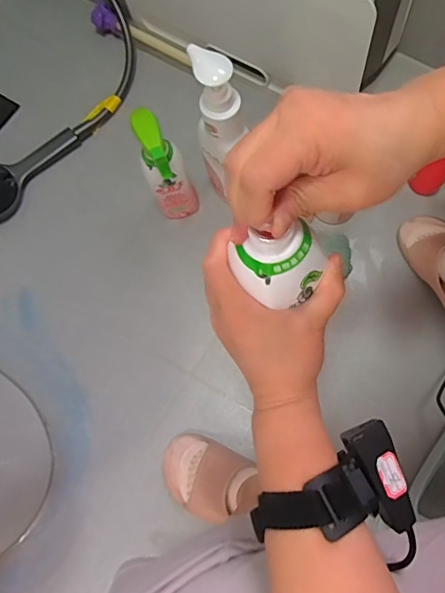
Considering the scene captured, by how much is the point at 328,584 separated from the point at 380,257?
1.957ft

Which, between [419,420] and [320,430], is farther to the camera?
[419,420]

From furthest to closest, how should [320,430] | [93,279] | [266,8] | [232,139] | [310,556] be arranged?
[93,279], [266,8], [232,139], [320,430], [310,556]

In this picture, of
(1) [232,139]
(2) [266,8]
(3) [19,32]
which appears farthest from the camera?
(3) [19,32]

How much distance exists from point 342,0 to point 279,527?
64.7cm

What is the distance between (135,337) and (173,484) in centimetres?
23.6

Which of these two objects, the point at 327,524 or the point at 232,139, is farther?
the point at 232,139

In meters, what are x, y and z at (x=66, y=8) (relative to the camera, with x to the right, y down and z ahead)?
(-0.314, -0.589, 1.011)

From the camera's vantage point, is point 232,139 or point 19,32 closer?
point 232,139

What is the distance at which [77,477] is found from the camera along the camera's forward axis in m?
0.758

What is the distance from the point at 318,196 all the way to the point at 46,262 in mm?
701

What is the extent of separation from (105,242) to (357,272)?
1.426 ft

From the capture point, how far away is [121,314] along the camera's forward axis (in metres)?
0.815

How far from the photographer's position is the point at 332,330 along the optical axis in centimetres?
76.0

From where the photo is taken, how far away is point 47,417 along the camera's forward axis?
0.778 m

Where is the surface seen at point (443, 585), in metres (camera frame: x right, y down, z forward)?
(0.167, 0.218, 0.343)

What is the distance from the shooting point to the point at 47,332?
2.687 ft

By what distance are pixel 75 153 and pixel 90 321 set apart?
1.031 ft

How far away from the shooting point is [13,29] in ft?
3.381

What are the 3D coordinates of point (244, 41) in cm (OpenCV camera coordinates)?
(4.1, -44.1, 81.5)

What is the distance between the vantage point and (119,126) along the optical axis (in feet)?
2.921

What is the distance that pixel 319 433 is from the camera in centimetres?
30.2

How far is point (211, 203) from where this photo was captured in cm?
85.0
